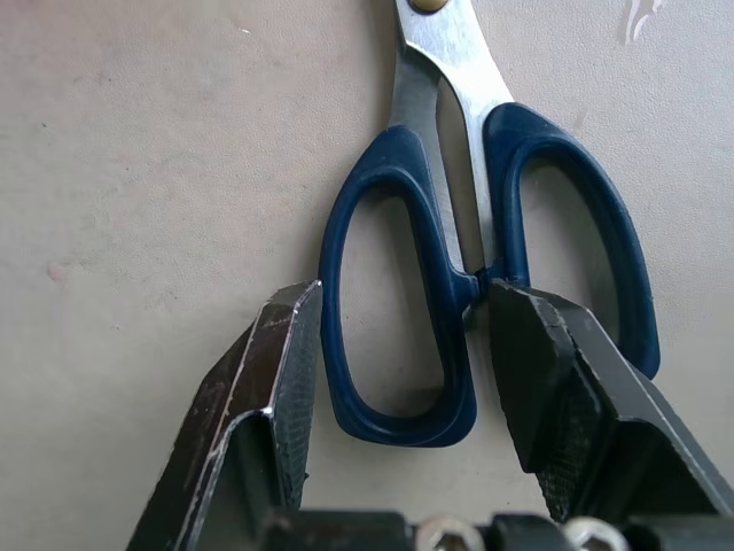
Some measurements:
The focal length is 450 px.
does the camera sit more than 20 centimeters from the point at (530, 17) no
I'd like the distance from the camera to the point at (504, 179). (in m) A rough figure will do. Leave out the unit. 0.10
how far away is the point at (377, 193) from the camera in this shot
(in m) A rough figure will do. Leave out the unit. 0.11
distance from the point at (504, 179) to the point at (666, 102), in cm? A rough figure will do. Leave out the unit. 5
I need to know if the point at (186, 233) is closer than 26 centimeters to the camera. yes
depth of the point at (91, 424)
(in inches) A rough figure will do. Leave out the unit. 5
